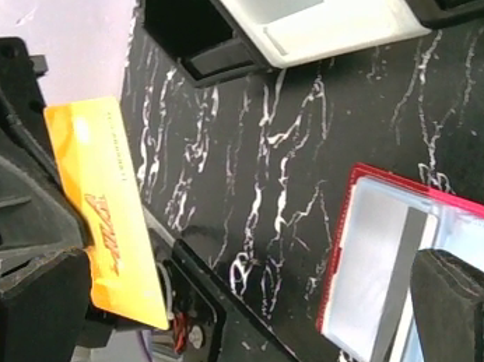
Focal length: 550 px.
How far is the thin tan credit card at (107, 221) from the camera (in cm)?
20.7
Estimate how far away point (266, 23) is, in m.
0.321
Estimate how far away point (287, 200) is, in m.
0.379
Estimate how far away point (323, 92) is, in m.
0.348
